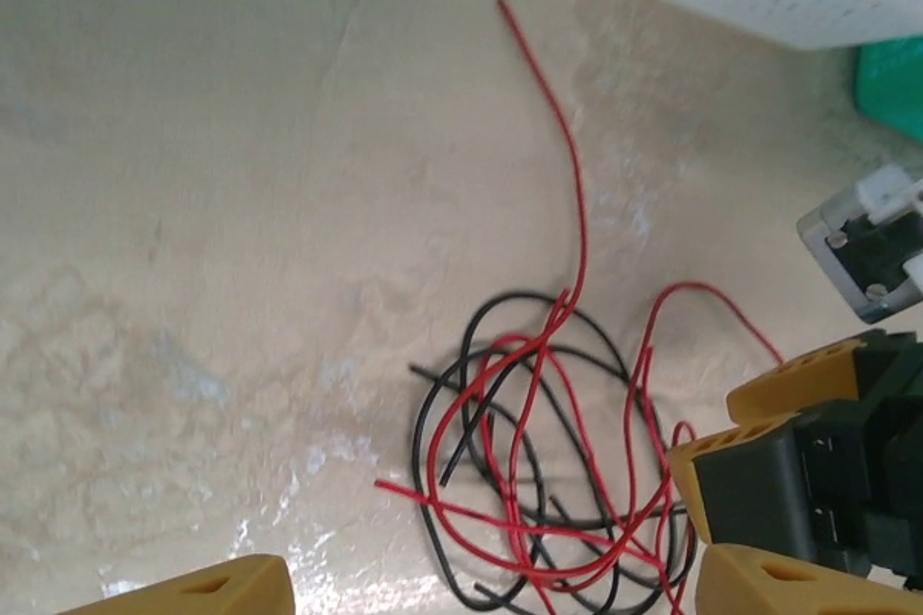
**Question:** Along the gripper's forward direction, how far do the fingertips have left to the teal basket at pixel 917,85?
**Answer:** about 31.0 cm

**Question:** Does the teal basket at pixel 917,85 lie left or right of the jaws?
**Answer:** right

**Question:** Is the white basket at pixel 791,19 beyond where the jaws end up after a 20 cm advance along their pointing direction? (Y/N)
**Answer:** Y

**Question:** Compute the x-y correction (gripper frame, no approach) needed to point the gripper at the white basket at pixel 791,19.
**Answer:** right 15.2 cm / up 9.4 cm

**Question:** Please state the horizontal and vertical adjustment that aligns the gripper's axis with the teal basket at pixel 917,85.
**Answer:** right 24.8 cm / up 6.3 cm

